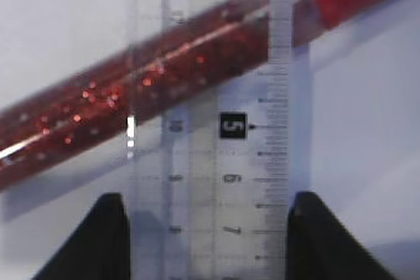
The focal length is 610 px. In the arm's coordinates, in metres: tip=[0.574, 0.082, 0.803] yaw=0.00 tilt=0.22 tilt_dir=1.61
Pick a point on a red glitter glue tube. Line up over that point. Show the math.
Red glitter glue tube: at (61, 120)
Going straight down, the gripper lands at: (204, 205)
Offset right in the image ≈ -0.028 m
Offset up in the image ≈ 0.018 m
Image right, in the arm's axes = (cos(yaw), sin(yaw)) = (cos(0.00), sin(0.00)) = (1.000, 0.000)
Image up, in the arm's axes = (-sin(yaw), cos(yaw)) = (0.000, 1.000)
Move = offset right * image right + offset up * image up = -0.028 * (1.000, 0.000) + 0.018 * (0.000, 1.000) = (-0.028, 0.018) m
Goal = tip + move = (0.574, 0.082) + (-0.028, 0.018) = (0.546, 0.100) m
Distance to move = sqrt((-0.028)^2 + 0.018^2) = 0.033 m
Already lined up (within 0.02 m)? 0.033 >= 0.02, so no
